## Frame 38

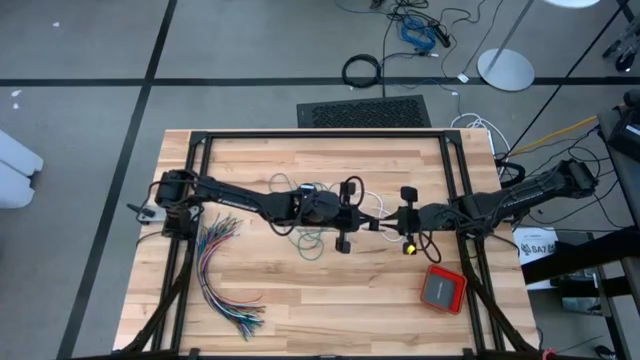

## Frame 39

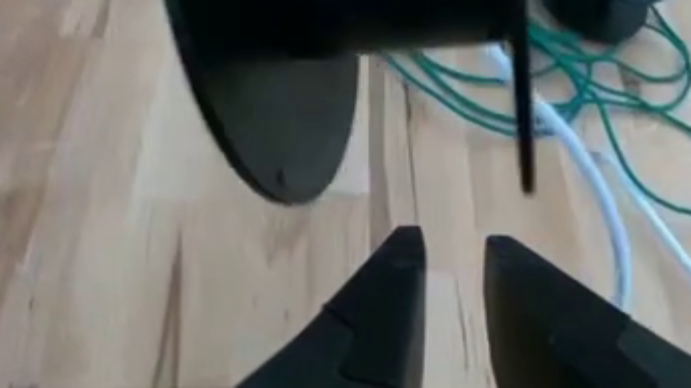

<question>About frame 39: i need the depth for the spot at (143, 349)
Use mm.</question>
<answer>220</answer>
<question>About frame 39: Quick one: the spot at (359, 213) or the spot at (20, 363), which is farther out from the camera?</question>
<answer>spot at (359, 213)</answer>
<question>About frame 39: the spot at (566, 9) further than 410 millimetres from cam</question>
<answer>Nope</answer>
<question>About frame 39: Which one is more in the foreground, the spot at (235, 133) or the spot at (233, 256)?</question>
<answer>spot at (235, 133)</answer>
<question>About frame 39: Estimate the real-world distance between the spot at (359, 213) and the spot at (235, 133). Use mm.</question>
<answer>185</answer>
